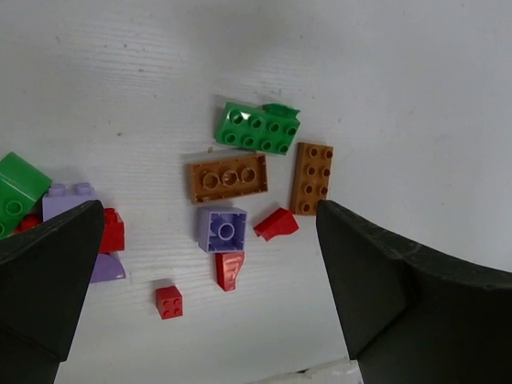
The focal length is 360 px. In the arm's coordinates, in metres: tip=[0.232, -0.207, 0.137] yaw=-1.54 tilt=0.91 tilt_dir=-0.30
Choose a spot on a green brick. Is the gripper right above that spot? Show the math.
Green brick: at (14, 186)
Where the gripper would land: (147, 183)
Gap right in the picture ≈ -0.086 m
Gap up in the picture ≈ 0.004 m
Picture right, in the arm's axes = (cos(yaw), sin(yaw)) = (cos(-1.54), sin(-1.54)) = (0.031, -1.000)
Picture up, in the arm's axes = (-sin(yaw), cos(yaw)) = (1.000, 0.031)
Move = gap right × picture right + gap up × picture up = -0.086 × (0.031, -1.000) + 0.004 × (1.000, 0.031) = (0.001, 0.086) m
New position = tip + move = (0.232, -0.207) + (0.001, 0.086) = (0.233, -0.121) m
Distance to move = √(0.001² + 0.086²) = 0.086 m
Lined up (within 0.02 m)? 0.086 ≥ 0.02, so no
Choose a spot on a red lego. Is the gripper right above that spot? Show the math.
Red lego: at (280, 223)
Where the gripper would land: (147, 183)
Gap right in the picture ≈ 0.107 m
Gap up in the picture ≈ -0.036 m
Picture right, in the arm's axes = (cos(yaw), sin(yaw)) = (cos(-1.54), sin(-1.54)) = (0.031, -1.000)
Picture up, in the arm's axes = (-sin(yaw), cos(yaw)) = (1.000, 0.031)
Move = gap right × picture right + gap up × picture up = 0.107 × (0.031, -1.000) + (-0.036) × (1.000, 0.031) = (-0.033, -0.108) m
New position = tip + move = (0.232, -0.207) + (-0.033, -0.108) = (0.199, -0.315) m
Distance to move = √((-0.033)² + (-0.108)²) = 0.113 m
Lined up (within 0.02 m)? 0.113 ≥ 0.02, so no
